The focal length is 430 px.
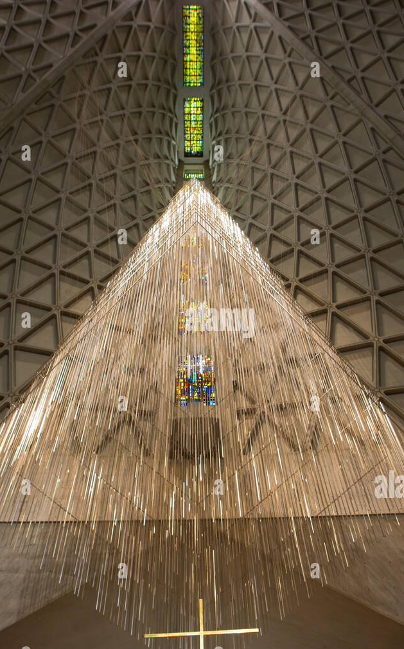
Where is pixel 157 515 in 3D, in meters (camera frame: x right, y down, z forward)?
(-0.59, 2.51, 5.49)

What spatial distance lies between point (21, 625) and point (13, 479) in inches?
195

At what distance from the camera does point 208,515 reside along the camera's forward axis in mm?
5512

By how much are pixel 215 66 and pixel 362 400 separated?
22684 mm

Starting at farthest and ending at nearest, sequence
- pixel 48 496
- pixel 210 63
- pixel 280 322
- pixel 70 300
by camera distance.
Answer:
pixel 210 63 → pixel 70 300 → pixel 280 322 → pixel 48 496

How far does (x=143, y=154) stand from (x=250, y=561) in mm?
19085

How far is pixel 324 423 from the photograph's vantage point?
5715 millimetres

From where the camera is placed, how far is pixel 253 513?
5.57 meters

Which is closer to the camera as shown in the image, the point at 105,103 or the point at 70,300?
the point at 70,300

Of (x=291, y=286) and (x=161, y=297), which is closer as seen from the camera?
(x=161, y=297)

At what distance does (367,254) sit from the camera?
15.8 m

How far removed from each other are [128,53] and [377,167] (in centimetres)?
1227

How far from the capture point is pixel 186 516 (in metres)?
5.53

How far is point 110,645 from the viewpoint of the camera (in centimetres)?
876

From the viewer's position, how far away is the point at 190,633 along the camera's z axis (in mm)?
5650

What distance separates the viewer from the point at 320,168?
18.1 meters

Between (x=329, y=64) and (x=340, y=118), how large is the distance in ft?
7.49

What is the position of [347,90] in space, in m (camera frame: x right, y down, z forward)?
(5.73, -9.16, 17.17)

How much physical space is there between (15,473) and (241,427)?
302 centimetres

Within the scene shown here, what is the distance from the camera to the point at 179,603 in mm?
5491

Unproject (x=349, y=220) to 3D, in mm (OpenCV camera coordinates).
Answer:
(5760, -4016, 16716)

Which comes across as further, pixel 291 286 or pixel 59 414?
pixel 291 286

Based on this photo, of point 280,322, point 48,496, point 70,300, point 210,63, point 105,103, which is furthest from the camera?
point 210,63
